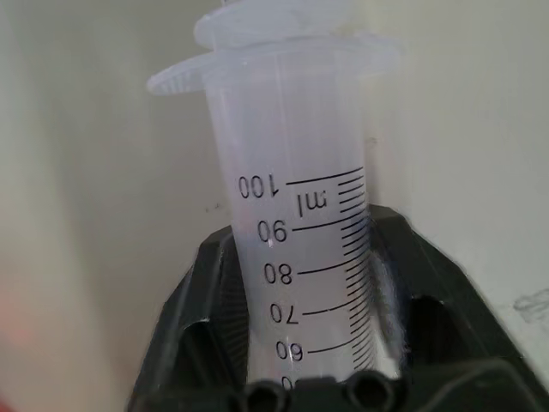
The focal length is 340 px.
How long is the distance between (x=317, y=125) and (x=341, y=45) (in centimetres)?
1.8

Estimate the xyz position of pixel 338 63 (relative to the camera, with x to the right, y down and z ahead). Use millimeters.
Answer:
(14, -30, 72)

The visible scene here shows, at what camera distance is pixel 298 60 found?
6.9 centimetres

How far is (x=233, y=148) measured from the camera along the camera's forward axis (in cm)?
7.4

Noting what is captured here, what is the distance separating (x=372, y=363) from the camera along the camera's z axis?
8.8cm

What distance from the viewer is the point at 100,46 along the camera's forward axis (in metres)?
0.090

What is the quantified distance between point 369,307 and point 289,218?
3.2cm

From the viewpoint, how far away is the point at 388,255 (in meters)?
0.069

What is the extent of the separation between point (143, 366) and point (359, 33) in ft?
0.263

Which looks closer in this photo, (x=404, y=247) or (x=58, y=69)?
(x=404, y=247)

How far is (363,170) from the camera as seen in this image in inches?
3.03

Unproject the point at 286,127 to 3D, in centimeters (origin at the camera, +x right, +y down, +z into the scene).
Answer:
(0.3, -1.6, 7.1)

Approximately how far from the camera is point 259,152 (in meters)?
0.072

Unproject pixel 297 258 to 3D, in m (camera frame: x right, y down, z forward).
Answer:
(0.006, 0.012, 0.075)

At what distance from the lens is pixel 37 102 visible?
0.099 m

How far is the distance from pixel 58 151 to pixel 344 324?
0.096m

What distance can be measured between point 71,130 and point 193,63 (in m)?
0.050

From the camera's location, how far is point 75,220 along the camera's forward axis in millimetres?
105
